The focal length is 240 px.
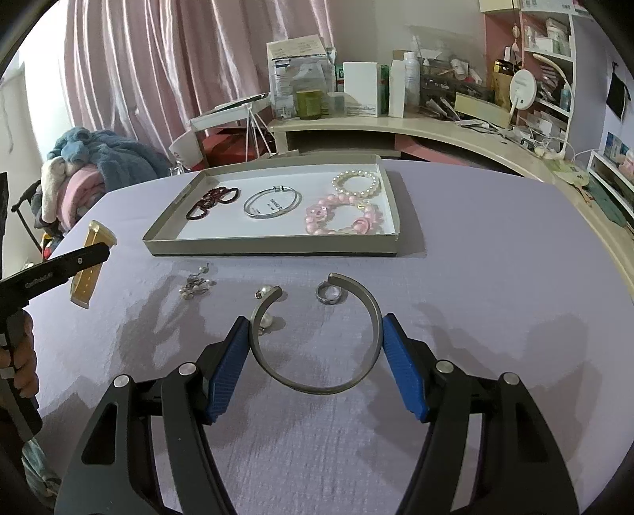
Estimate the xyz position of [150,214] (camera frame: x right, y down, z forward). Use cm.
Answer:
(-29.0, -7.6, 35.2)

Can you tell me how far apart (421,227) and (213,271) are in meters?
0.228

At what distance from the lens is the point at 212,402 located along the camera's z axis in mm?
61

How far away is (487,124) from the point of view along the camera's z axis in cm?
59.7

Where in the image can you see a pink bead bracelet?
(343,220)

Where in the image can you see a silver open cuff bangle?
(317,386)

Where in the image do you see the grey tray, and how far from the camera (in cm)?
[270,248], 23.2 cm

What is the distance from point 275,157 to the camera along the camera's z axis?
2.141 feet

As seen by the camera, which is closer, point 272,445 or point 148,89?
point 272,445

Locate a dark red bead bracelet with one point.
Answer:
(212, 200)

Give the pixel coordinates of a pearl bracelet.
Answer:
(355, 184)

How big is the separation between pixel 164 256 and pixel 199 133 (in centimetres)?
57.6

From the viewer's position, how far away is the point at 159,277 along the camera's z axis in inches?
9.40

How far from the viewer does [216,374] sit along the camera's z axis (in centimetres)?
6.9

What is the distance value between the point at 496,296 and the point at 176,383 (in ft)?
0.785

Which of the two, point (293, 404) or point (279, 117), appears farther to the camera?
point (279, 117)

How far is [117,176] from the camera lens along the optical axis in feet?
2.428

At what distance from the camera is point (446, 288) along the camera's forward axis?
19.3cm

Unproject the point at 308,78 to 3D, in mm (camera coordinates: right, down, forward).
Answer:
(-26, -556, 611)

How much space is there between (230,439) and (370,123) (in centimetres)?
74.2

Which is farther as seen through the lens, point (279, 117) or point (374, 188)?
point (279, 117)

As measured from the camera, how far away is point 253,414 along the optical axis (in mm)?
137

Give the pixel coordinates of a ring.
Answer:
(329, 295)
